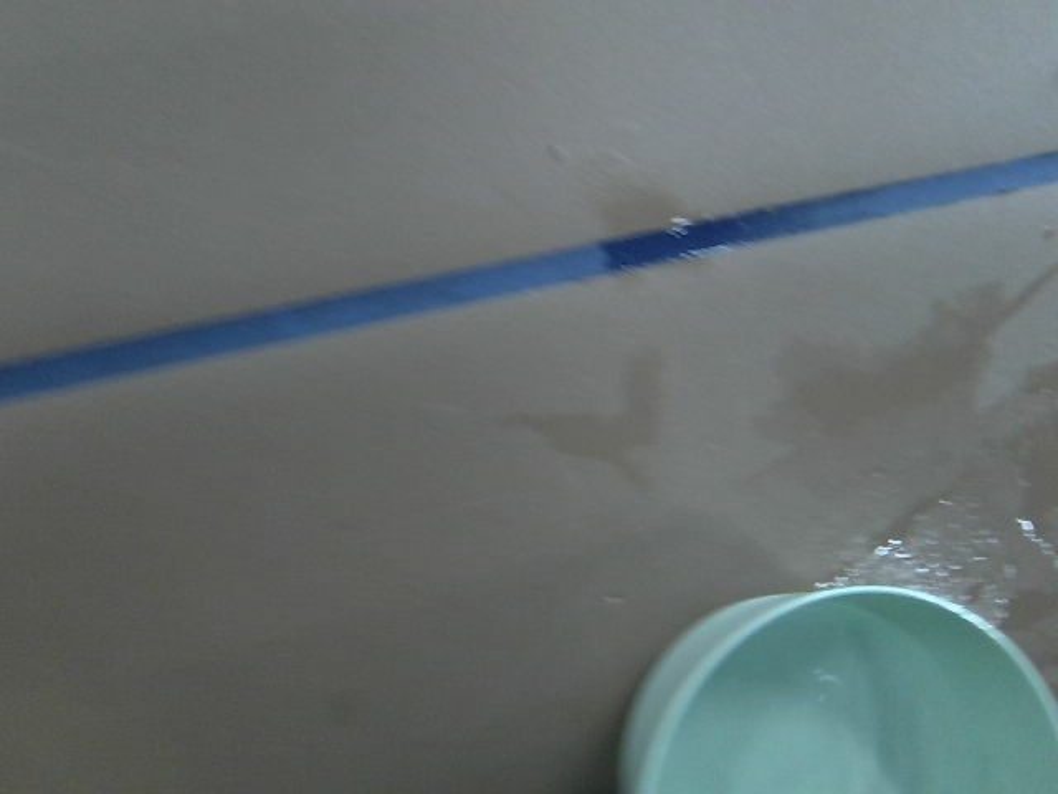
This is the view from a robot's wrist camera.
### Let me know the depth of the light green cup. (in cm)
The camera is 24.2 centimeters from the light green cup.

